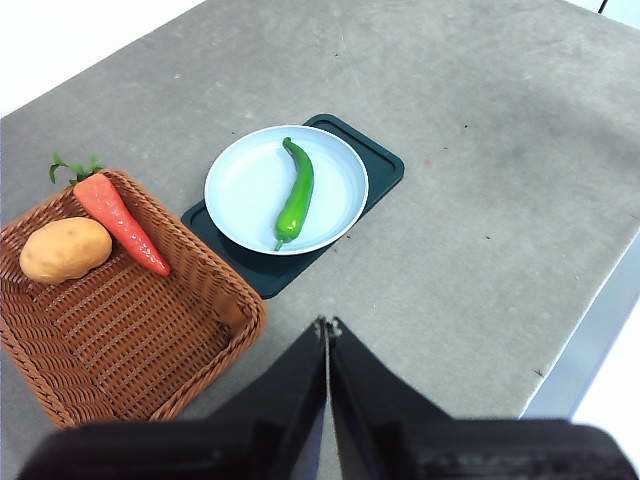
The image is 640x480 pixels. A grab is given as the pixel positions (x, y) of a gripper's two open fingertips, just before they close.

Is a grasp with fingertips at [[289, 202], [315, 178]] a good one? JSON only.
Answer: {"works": false, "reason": "too_narrow"}

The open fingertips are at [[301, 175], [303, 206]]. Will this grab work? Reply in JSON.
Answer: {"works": false, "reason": "too_narrow"}

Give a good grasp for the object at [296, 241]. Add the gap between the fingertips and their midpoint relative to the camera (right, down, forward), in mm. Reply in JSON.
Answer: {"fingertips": [[282, 193], [322, 187]], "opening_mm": 51, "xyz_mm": [-32, -64, 581]}

